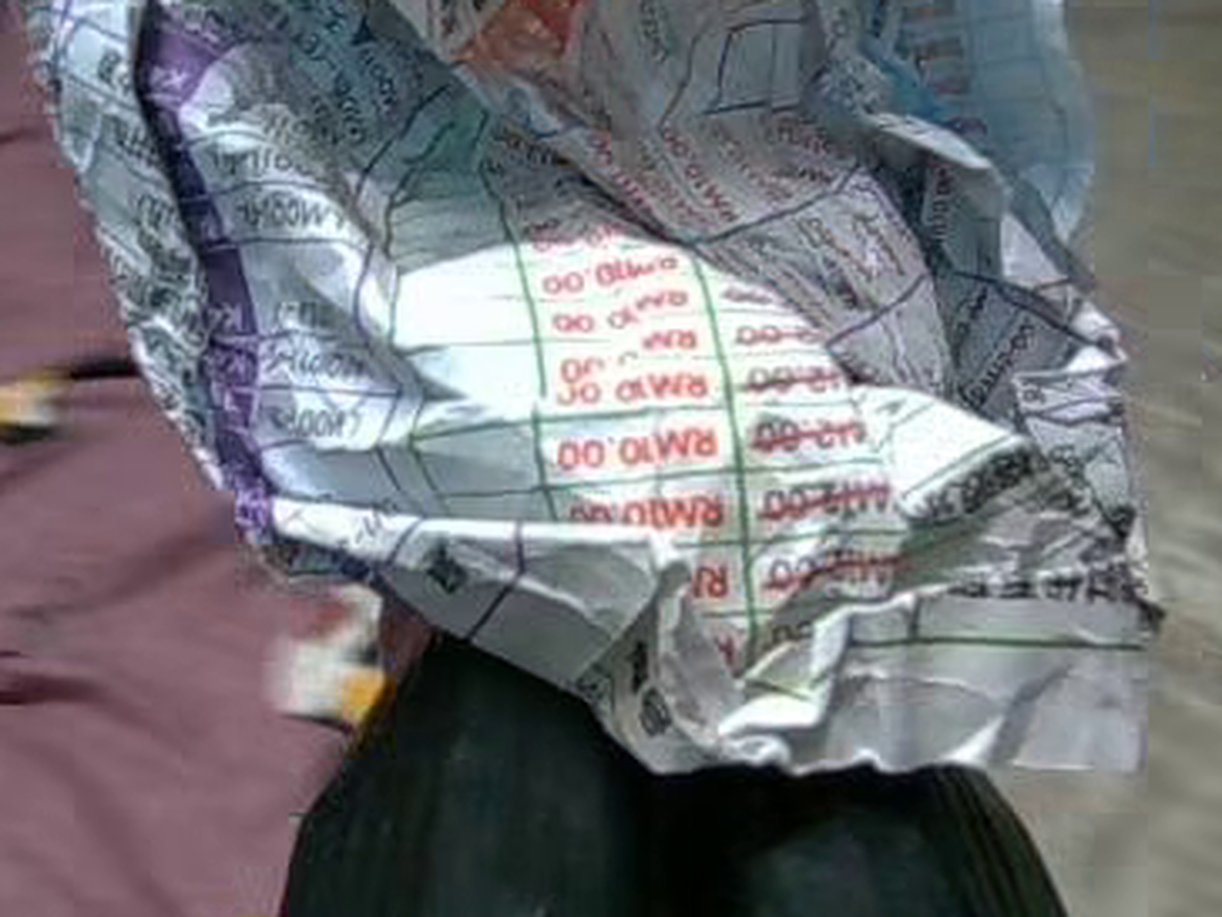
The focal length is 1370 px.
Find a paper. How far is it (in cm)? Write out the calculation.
Position in the image: (565, 102)
Edge pixels: (87, 204), (1084, 197)
Size in the image = √((1084 - 87)² + (204 - 197)²) = 997 px
Real size ≈ 6.9 cm
Depth = focal length × real size / size in the image = 1370 × 6.9 / 997 = 9.5 cm
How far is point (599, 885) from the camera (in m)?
0.06
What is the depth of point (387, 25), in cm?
8.3
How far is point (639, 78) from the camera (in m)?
0.09
